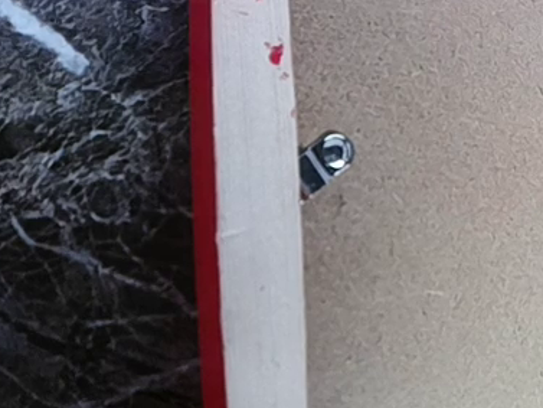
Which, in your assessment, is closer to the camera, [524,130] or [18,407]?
[18,407]

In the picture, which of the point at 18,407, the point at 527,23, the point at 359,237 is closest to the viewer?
the point at 18,407

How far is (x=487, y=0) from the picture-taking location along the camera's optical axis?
0.415ft

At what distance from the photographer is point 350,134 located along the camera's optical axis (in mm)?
111

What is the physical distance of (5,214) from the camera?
88mm

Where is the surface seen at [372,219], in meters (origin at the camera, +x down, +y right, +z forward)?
(0.003, 0.023, 0.111)

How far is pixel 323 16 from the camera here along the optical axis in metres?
0.111

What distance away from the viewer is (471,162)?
0.393ft

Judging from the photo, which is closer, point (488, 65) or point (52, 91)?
point (52, 91)

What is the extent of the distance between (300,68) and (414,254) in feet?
0.165

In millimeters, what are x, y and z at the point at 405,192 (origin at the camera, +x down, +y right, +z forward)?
(-3, 32, 114)

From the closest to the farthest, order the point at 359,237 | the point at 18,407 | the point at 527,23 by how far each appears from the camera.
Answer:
the point at 18,407 < the point at 359,237 < the point at 527,23

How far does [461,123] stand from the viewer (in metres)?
0.120

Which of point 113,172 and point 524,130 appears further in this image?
point 524,130

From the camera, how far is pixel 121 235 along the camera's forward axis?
0.095 m

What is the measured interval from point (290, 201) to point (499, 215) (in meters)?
0.065

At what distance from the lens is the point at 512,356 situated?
0.394 ft

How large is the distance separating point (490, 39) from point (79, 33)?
0.106 m

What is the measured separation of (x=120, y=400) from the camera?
0.092m

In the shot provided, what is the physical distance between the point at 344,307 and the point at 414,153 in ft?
0.133

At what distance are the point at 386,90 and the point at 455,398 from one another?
3.10 inches

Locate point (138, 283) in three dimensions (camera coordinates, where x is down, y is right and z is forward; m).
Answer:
(0.016, -0.027, 0.096)
